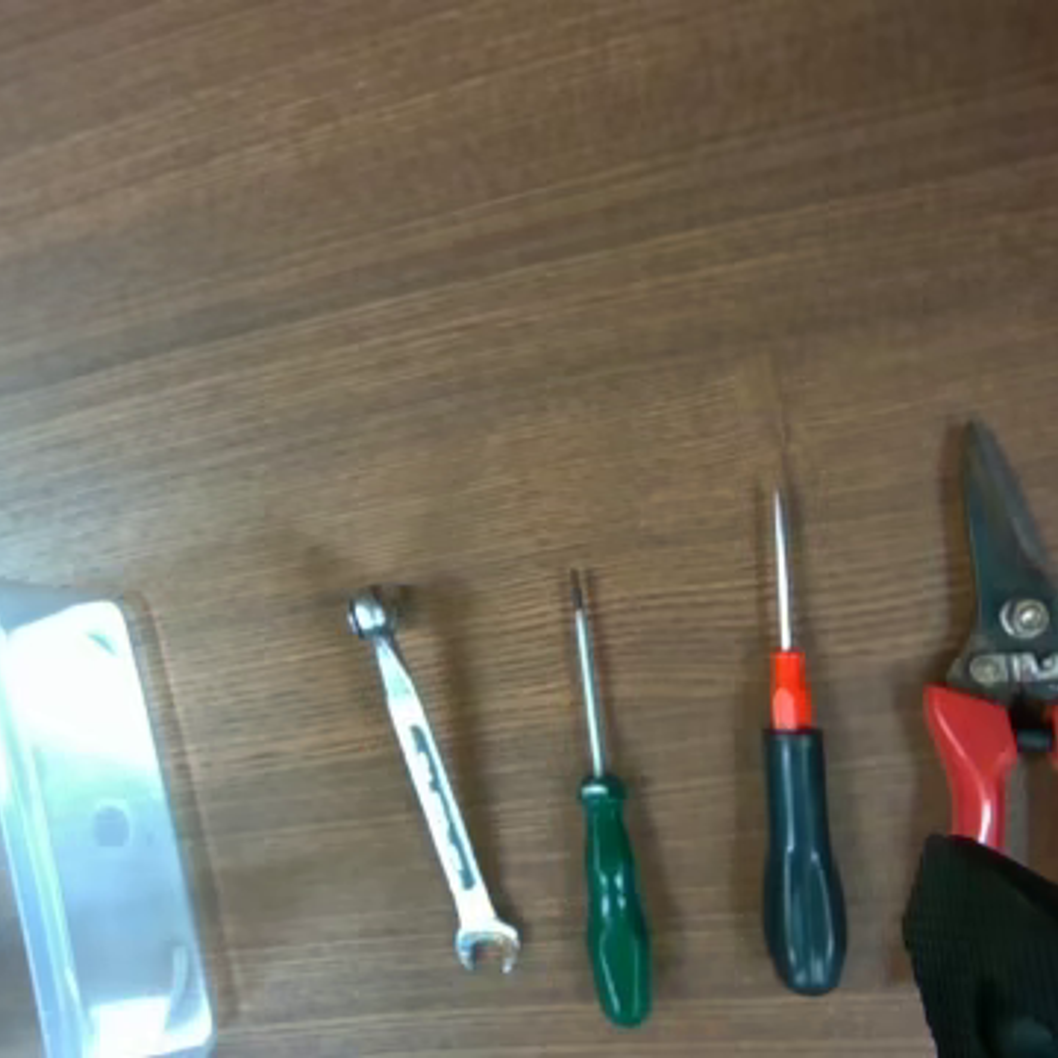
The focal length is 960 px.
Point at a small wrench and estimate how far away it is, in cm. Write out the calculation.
Pixel: (489, 930)
Opposite edges: (368, 588), (487, 945)
Apparent span = √((487 − 368)² + (945 − 588)²) = 376 px
Real span ≈ 12.0 cm
Distance = focal length × real span ÷ apparent span = 960 × 12.0 ÷ 376 = 30.6 cm
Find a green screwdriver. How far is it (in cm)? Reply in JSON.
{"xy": [618, 924], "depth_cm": 28.3}
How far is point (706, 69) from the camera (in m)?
0.314
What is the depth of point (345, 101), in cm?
33.8
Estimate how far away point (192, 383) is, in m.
0.341
